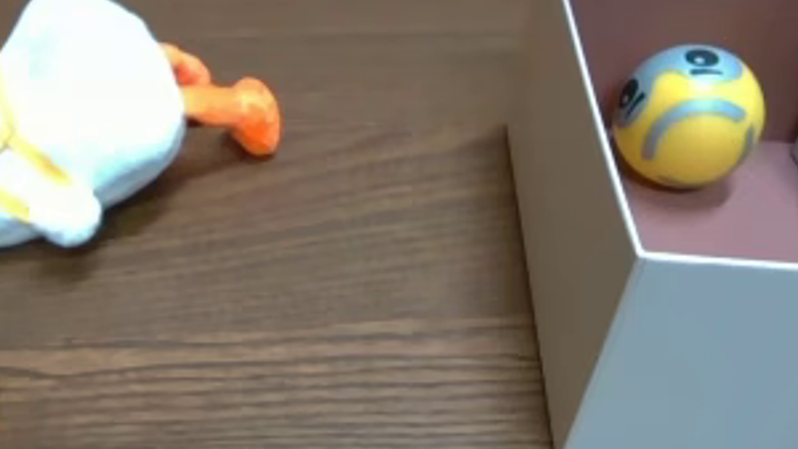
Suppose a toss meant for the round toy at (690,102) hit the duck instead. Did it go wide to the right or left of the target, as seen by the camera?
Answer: left
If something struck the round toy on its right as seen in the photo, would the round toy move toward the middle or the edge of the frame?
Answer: the middle
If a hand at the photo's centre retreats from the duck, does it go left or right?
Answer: right
